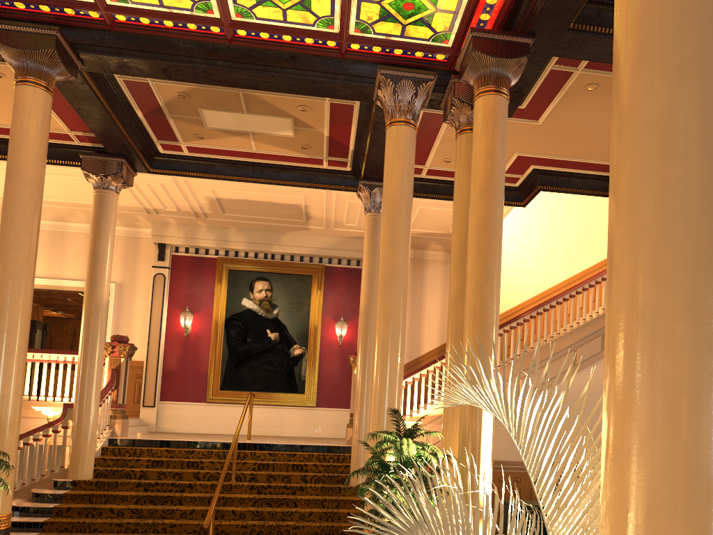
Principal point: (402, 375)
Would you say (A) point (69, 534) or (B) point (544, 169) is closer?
(A) point (69, 534)

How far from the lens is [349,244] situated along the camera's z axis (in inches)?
570

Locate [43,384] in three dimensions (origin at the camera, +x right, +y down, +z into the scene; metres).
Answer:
(-6.17, 0.16, 10.36)

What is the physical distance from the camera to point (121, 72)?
23.0ft

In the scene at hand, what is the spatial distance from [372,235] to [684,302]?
920cm

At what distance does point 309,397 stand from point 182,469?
16.4 ft

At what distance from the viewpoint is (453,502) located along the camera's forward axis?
1.51m

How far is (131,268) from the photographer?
47.1 feet

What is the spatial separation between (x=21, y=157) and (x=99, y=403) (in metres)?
4.55

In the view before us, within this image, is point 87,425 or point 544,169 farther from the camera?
point 544,169

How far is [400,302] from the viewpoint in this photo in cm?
670

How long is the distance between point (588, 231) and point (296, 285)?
7.74 m

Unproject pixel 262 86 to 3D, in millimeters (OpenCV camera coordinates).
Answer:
(-1732, -3429, 7177)

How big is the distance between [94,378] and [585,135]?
8.10 metres

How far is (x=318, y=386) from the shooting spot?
14533 millimetres

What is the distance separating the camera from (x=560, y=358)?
11.7 metres

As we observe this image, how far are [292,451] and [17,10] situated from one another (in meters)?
7.04

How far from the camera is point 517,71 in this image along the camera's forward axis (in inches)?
244

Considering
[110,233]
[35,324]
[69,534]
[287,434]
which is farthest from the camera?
[35,324]

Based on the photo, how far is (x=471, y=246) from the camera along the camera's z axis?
19.9 ft

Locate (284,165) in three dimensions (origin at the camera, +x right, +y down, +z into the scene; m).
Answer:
(-2.05, -3.51, 10.11)

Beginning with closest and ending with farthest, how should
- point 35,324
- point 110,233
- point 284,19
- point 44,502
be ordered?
point 284,19 < point 44,502 < point 110,233 < point 35,324

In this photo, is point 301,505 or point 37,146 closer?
point 37,146
